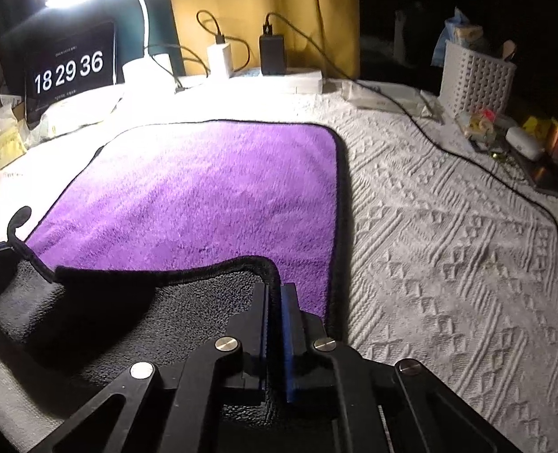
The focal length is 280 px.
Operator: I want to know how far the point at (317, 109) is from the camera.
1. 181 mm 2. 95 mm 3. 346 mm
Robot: 3
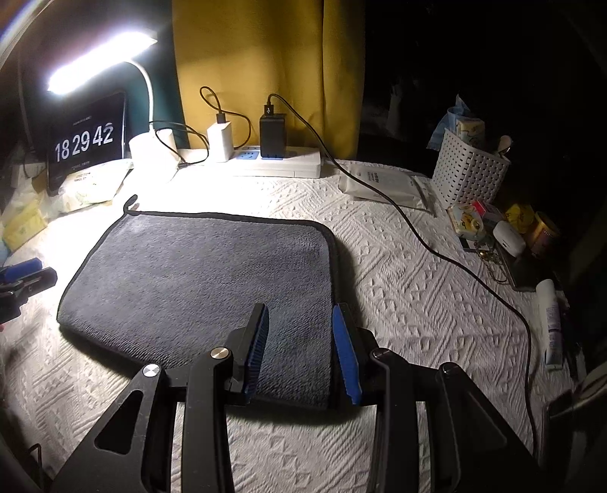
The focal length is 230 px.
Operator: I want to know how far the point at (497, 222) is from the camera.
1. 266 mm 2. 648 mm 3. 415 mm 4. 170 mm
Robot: 1
